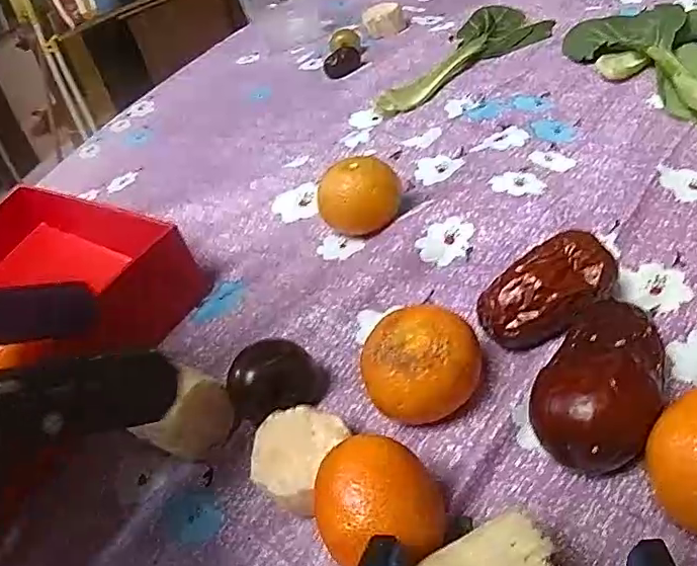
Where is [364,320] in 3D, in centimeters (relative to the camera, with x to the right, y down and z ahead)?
(0.5, 1.3, 21.0)

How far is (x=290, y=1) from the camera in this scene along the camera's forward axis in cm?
48.6

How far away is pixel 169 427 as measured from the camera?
17.6 centimetres

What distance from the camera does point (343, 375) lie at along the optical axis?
7.68 inches

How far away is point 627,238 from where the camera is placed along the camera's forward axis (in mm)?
200

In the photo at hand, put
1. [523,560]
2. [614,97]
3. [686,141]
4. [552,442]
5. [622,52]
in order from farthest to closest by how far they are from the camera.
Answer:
[622,52]
[614,97]
[686,141]
[552,442]
[523,560]

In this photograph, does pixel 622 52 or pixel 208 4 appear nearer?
pixel 622 52

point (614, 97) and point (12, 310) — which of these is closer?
point (12, 310)

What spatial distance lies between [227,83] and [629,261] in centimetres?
39.1

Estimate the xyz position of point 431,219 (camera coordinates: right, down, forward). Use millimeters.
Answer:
(32, -25, 242)

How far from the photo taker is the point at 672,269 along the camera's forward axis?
0.18m

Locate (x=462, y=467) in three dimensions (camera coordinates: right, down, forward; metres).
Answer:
(0.029, 0.048, 0.155)

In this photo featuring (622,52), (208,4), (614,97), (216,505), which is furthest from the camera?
(208,4)

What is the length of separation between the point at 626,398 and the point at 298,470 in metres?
0.08

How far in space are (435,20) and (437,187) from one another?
0.856 ft

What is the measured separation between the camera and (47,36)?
6.263 feet

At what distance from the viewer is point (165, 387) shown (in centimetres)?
15.3

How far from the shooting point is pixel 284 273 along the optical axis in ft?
0.82

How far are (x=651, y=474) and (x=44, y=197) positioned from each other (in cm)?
37.9

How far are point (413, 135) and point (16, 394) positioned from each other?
232mm

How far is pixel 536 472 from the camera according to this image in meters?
0.15

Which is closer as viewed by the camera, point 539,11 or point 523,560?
point 523,560

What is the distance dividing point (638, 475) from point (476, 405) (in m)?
0.05
